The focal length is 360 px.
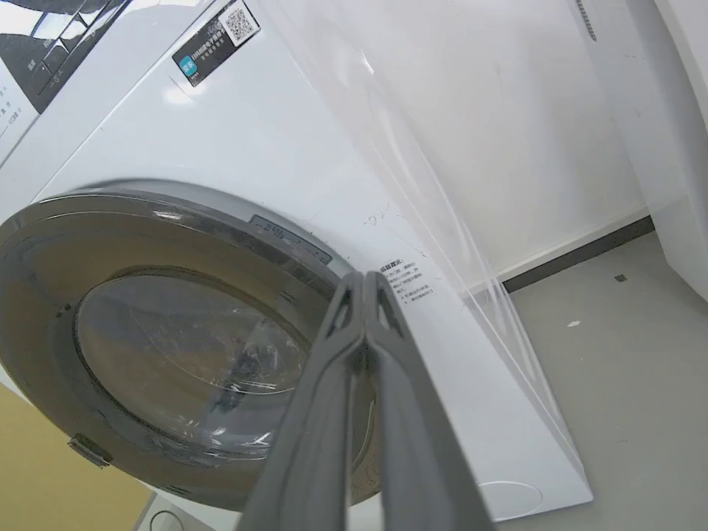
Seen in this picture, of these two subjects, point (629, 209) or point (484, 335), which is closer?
point (484, 335)

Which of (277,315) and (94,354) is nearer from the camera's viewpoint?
(277,315)

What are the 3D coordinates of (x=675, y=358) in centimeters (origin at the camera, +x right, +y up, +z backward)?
(52.6, -15.2, -57.4)

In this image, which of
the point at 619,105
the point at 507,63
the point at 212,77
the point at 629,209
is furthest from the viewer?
the point at 629,209

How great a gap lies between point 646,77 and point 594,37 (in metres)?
0.102

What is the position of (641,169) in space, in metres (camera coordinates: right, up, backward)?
(0.454, 0.151, -0.557)

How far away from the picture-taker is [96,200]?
269mm

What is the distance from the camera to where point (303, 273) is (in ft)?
0.895

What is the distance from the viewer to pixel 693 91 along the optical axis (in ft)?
1.235

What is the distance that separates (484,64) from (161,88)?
620 millimetres

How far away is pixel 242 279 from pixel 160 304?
0.170 meters

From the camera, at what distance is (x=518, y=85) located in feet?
2.247

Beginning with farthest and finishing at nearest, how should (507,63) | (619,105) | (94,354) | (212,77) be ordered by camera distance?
(507,63), (619,105), (94,354), (212,77)

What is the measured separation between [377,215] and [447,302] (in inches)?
4.14

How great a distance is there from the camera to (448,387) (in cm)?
38.9

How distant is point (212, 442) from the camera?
1.694 ft

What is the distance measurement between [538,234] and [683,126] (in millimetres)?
440

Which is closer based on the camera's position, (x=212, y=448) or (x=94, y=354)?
(x=94, y=354)

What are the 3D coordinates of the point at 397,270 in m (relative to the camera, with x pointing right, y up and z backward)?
(0.037, -0.004, -0.317)

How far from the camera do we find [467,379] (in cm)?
37.9

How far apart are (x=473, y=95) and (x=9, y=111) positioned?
70.0cm

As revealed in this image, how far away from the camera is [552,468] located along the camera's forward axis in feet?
1.474

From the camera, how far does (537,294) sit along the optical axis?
869mm
